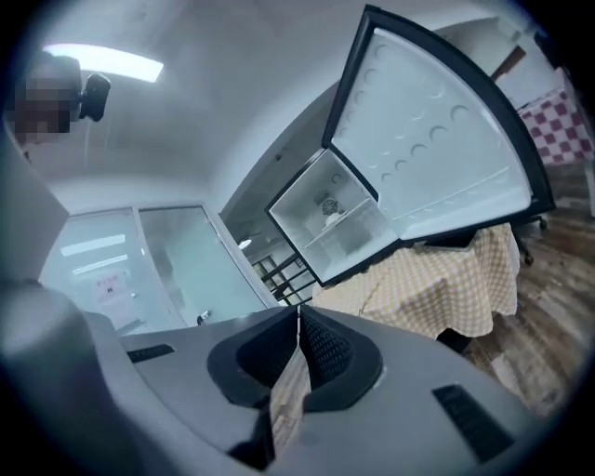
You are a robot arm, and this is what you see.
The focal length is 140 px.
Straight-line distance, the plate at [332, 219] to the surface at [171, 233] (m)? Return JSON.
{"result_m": 1.83}
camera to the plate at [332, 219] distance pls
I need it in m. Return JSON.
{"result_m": 0.61}
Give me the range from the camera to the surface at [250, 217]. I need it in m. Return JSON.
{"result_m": 3.72}
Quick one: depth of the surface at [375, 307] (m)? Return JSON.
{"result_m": 0.30}
